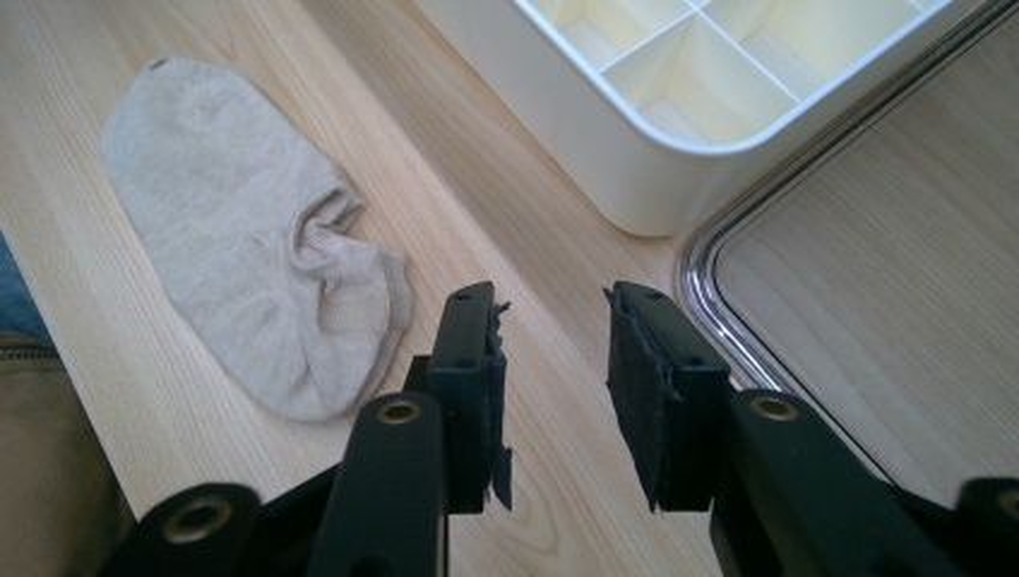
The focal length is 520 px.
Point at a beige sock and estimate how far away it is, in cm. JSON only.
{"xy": [287, 294], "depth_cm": 21.5}
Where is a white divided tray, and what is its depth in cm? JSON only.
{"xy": [669, 92], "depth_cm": 22.7}
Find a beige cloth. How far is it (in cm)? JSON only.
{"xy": [66, 522], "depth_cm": 21.8}
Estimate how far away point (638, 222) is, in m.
0.20
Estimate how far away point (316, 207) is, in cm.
22.6
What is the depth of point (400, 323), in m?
0.21
